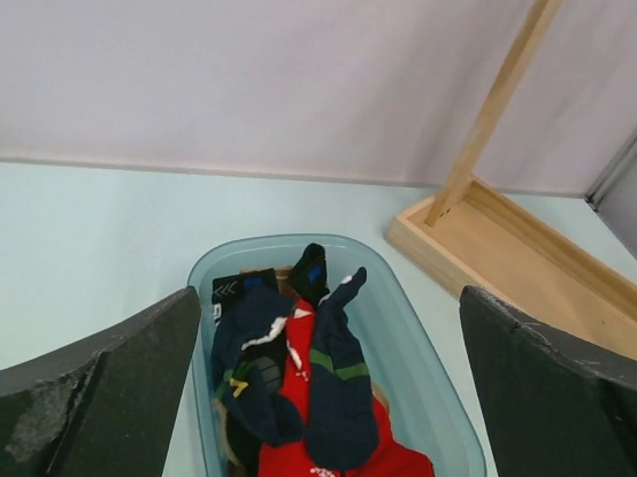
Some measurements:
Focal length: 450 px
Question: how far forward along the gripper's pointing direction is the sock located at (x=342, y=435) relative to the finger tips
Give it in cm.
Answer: 5.1

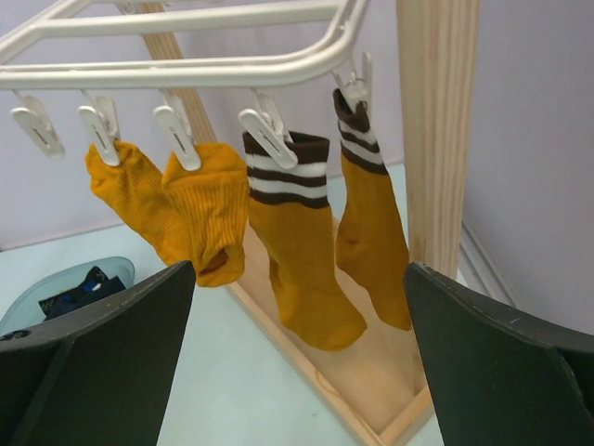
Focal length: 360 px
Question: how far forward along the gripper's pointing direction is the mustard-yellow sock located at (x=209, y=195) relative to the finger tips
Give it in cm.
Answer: 11.1

